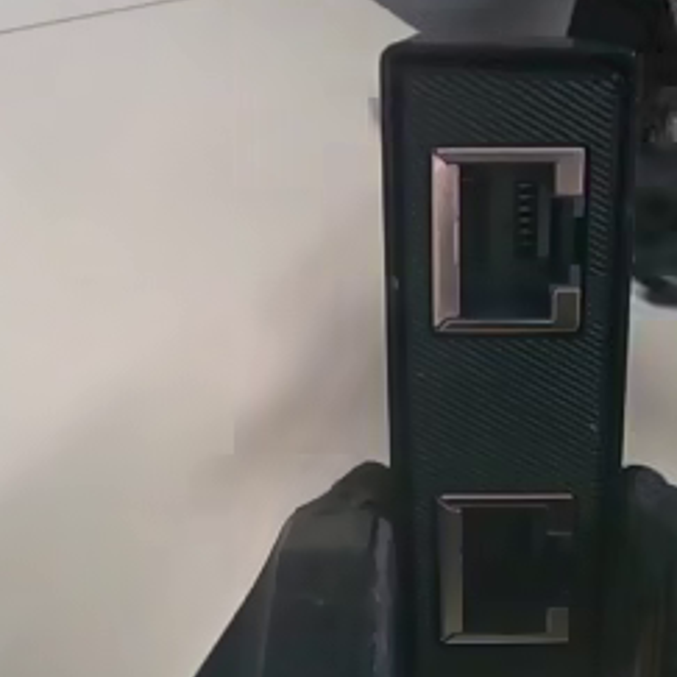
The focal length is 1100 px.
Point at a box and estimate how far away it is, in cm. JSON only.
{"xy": [511, 299], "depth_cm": 9.0}
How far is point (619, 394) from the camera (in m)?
0.09
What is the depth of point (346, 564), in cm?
8.0
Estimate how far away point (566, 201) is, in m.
0.09
